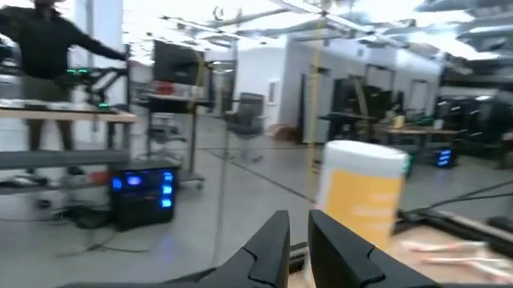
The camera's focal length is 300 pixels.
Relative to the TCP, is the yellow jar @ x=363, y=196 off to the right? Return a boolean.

true

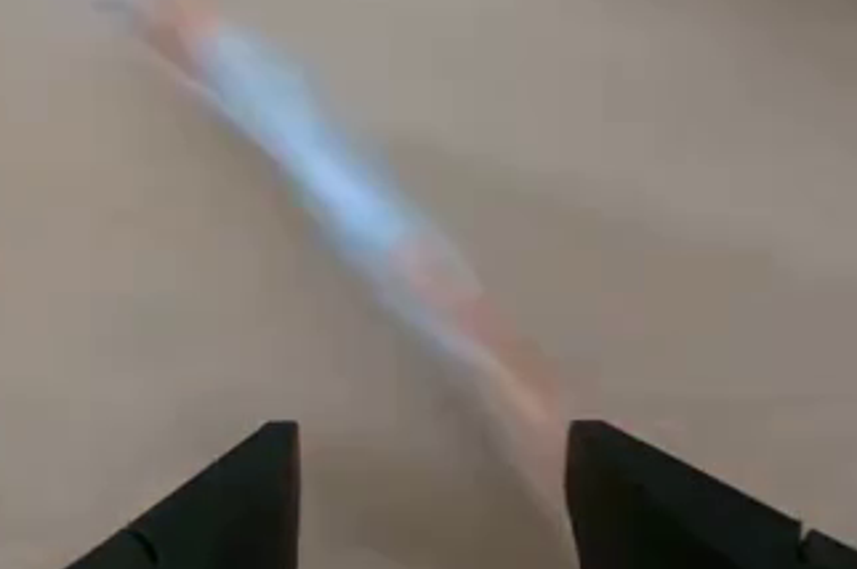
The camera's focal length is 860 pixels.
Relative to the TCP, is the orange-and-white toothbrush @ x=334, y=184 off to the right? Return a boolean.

false

